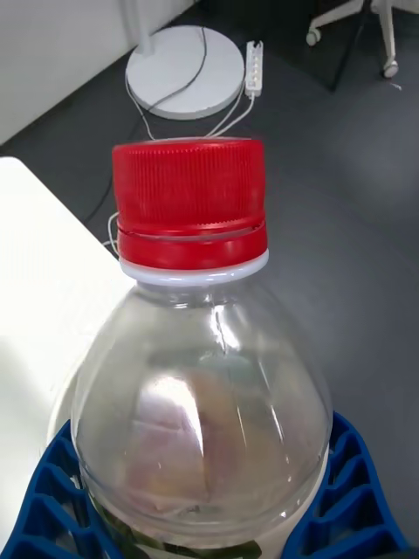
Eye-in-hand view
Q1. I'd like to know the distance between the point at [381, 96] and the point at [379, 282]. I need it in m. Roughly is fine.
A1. About 1.0 m.

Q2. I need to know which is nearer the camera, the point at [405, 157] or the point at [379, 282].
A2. The point at [379, 282].

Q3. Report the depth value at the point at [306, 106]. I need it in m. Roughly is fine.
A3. About 1.6 m.

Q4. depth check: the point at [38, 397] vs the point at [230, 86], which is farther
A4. The point at [230, 86].

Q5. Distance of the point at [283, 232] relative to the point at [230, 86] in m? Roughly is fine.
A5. About 0.8 m.

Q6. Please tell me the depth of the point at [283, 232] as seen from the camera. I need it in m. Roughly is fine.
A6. About 1.4 m.

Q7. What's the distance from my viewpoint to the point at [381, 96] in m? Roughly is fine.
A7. About 1.6 m.

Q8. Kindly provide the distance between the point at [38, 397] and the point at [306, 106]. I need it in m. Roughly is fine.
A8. About 1.7 m.

